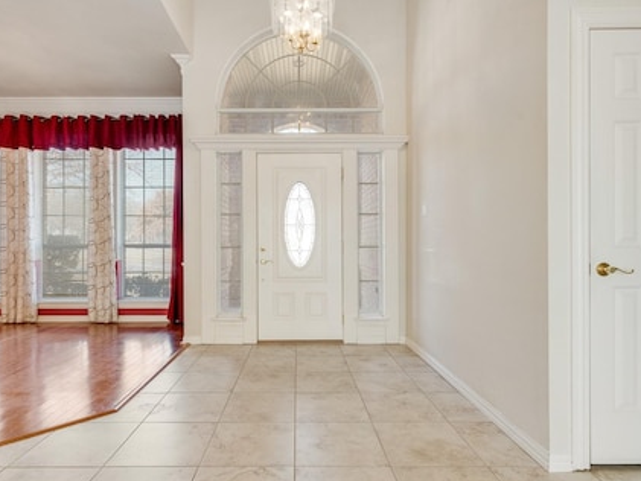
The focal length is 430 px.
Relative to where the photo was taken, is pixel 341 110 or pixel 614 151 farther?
pixel 341 110

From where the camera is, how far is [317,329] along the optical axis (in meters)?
4.90

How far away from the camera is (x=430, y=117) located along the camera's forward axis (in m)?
4.11

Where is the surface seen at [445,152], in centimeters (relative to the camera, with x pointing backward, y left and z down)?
(-370, -104, -73)

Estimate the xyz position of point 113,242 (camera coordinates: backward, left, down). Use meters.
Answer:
(-6.05, 3.00, 0.04)

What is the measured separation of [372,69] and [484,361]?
3483 mm

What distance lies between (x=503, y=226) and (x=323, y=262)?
2.53m

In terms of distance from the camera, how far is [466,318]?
323cm

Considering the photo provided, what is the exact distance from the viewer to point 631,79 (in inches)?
89.7

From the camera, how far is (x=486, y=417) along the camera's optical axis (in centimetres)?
284

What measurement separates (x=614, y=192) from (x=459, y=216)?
1.19 m

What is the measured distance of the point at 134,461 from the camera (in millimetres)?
2205

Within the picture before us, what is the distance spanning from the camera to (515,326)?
2528 mm

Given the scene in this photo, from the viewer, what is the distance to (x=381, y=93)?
496 centimetres

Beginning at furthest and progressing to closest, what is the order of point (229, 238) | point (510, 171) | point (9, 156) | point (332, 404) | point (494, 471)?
point (9, 156), point (229, 238), point (332, 404), point (510, 171), point (494, 471)

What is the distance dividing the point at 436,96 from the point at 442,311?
1.90m

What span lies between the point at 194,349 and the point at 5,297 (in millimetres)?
3543

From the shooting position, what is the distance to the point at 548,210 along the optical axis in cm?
223

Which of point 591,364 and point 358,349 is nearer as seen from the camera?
point 591,364

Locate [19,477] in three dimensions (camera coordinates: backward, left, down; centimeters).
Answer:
(-204, 151, 119)

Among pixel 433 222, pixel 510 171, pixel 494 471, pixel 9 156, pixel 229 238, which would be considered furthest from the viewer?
pixel 9 156

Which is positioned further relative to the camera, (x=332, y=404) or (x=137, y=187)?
(x=137, y=187)

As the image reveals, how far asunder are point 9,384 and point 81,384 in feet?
1.97
